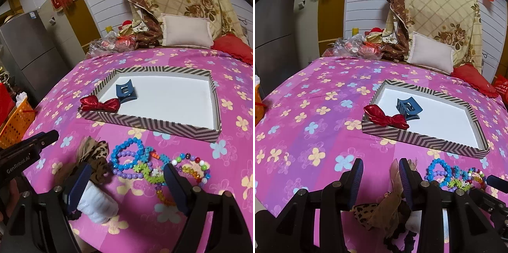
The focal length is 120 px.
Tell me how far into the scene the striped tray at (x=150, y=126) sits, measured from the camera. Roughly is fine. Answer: The depth is 22 cm.
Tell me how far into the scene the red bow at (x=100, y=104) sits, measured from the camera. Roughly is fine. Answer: The depth is 29 cm.
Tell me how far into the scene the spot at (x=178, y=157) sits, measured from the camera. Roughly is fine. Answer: The depth is 17 cm.
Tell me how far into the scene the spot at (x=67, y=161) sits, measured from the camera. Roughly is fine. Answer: The depth is 25 cm.
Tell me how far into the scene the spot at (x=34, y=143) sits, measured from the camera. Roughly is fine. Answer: The depth is 12 cm.
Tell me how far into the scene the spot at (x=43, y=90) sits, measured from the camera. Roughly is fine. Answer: The depth is 108 cm.
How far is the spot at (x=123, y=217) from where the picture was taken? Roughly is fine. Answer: That's 14 cm.
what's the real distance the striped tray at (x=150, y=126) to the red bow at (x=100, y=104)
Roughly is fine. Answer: The distance is about 15 cm.
